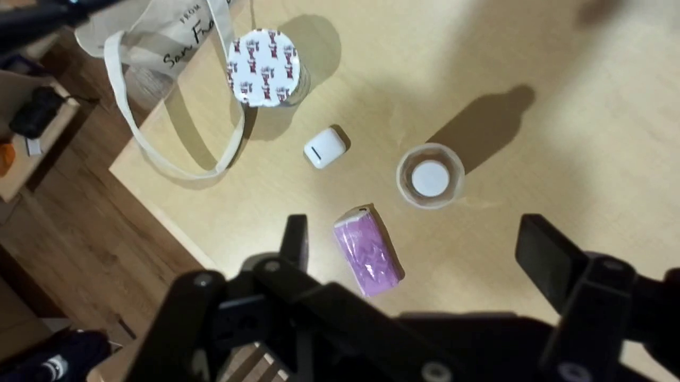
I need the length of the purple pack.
I'd put the purple pack at 12.1 centimetres.
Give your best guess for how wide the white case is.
I'd say 5.2 centimetres.
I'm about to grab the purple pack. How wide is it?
It measures about 6.7 centimetres.
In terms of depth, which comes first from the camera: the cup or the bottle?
The bottle, it seems.
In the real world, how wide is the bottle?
Best guess: 6.5 centimetres.
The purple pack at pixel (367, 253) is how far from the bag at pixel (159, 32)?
Straight line: 45.3 centimetres.
